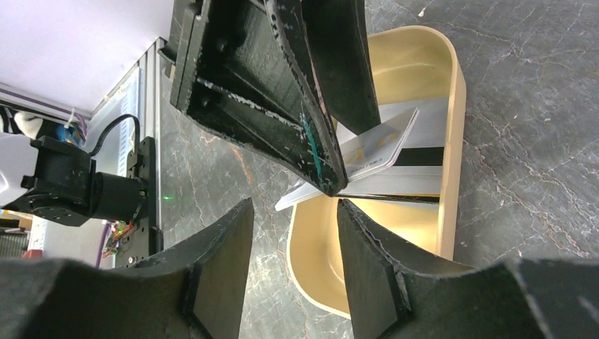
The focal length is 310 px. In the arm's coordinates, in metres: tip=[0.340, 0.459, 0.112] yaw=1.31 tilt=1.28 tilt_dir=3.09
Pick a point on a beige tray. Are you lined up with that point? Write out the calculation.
Beige tray: at (417, 70)
Spot straight below the gripper: (372, 228)
Error right in the image: about 0.050 m
Error up in the image: about 0.113 m
Image right, in the arm's axes = (cos(yaw), sin(yaw)) = (cos(1.31), sin(1.31)) = (0.258, 0.966)
Image up, in the arm's axes = (-sin(yaw), cos(yaw)) = (-0.966, 0.258)
Move = error right * image right + error up * image up = 0.050 * (0.258, 0.966) + 0.113 * (-0.966, 0.258) = (-0.096, 0.077) m
Target = tip + move = (0.340, 0.459) + (-0.096, 0.077) = (0.244, 0.536) m
Length of the move = sqrt((-0.096)^2 + 0.077^2) = 0.123 m
Lined up (within 0.02 m)? 0.123 >= 0.02, so no
